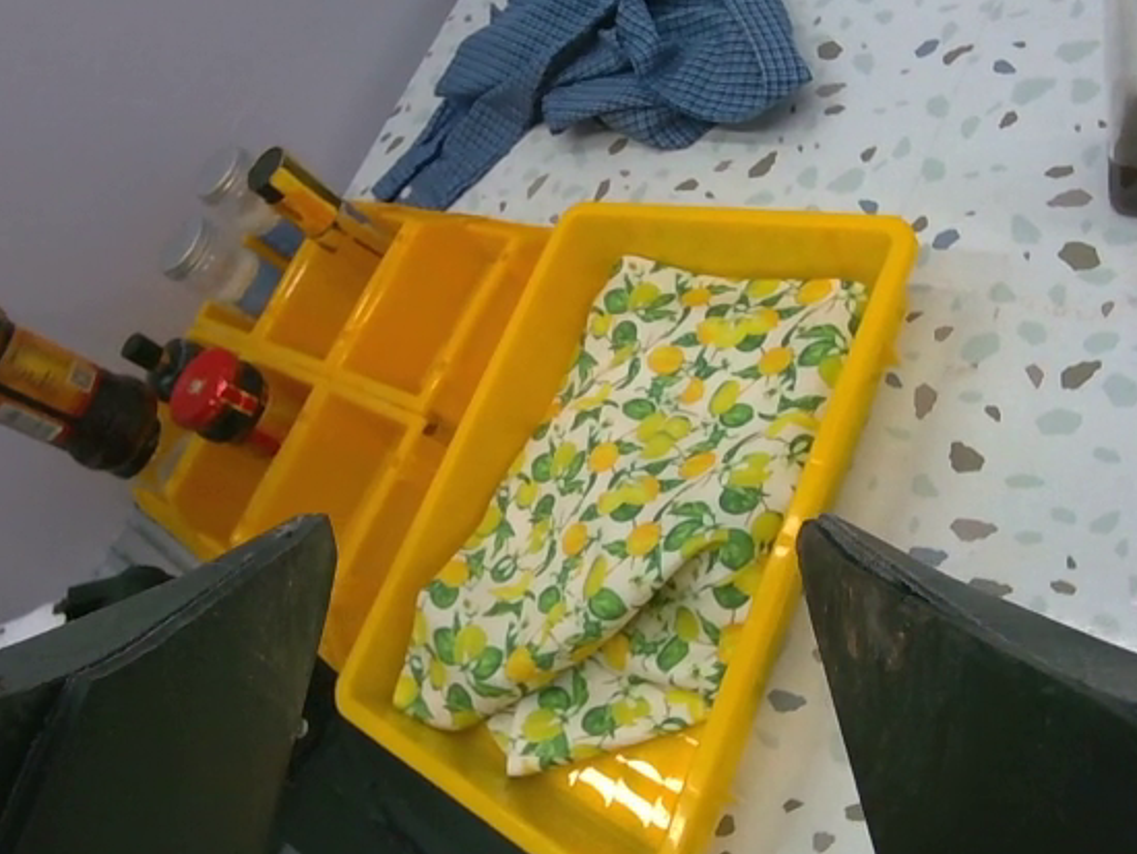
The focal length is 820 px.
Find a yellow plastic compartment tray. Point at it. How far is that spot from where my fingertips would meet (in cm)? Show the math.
Where the fingertips would meet: pixel (562, 524), depth ~ 14.9 cm
Yellow plastic compartment tray: pixel (621, 821), depth ~ 43.6 cm
Ahead = object depth - fingertip depth = 43.6 - 14.9 = 28.7 cm
Right of the fingertips ~ 2.9 cm
Down from the fingertips ~ 19.6 cm
Total distance = sqrt(ahead**2 + right**2 + down**2) = sqrt(28.7**2 + 2.9**2 + 19.6**2) = 34.9 cm
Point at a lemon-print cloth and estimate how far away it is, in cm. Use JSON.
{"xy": [621, 542], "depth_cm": 44.1}
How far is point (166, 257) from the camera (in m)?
0.681
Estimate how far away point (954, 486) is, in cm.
41.9
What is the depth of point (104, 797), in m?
0.079
